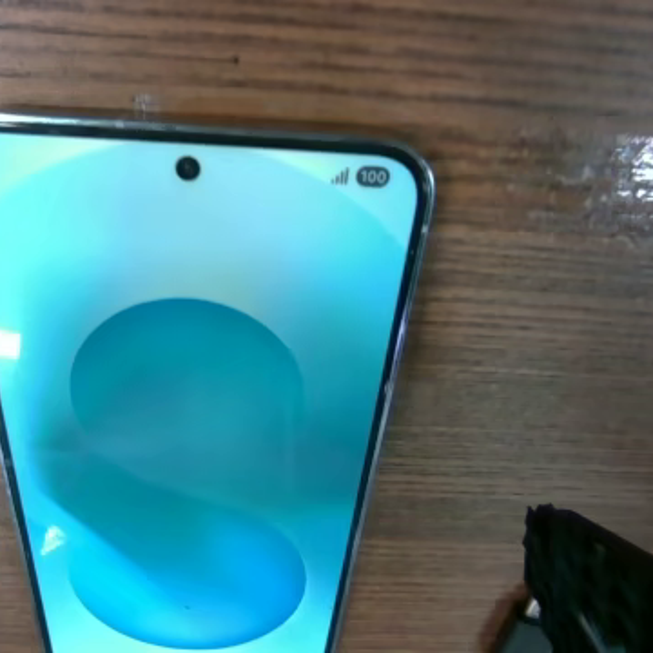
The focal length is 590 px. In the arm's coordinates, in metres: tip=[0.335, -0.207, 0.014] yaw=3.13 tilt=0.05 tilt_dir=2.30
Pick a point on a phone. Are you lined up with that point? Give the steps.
Phone: at (187, 256)
Where the gripper would land: (256, 464)
Error right in the image ≈ -0.010 m
Error up in the image ≈ 0.041 m
Image right, in the arm's axes = (cos(yaw), sin(yaw)) = (cos(3.13), sin(3.13)) = (-1.000, 0.012)
Image up, in the arm's axes = (-sin(yaw), cos(yaw)) = (-0.012, -1.000)
Move = error right × image right + error up × image up = -0.010 × (-1.000, 0.012) + 0.041 × (-0.012, -1.000) = (0.010, -0.041) m
New position = tip + move = (0.335, -0.207) + (0.010, -0.041) = (0.345, -0.248) m
Distance to move = √(0.010² + (-0.041)²) = 0.042 m
Lined up (within 0.02 m)? 0.042 ≥ 0.02, so no
